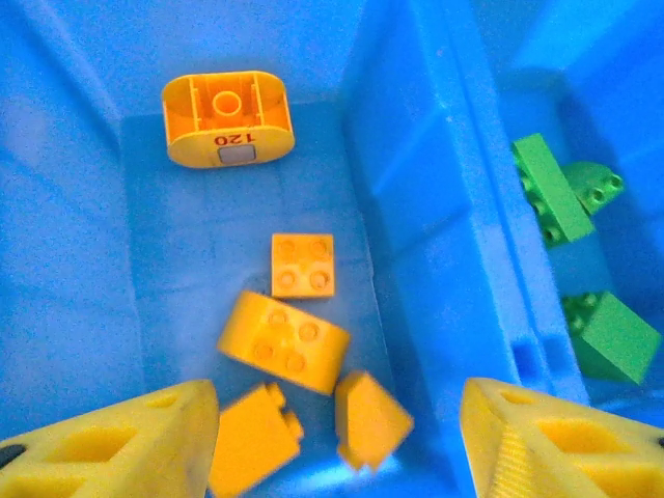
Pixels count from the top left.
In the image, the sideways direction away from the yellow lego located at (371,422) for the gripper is left.
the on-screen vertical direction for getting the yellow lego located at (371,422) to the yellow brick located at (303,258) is up
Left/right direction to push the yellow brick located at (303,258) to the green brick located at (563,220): right.
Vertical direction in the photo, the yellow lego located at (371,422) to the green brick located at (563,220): up.
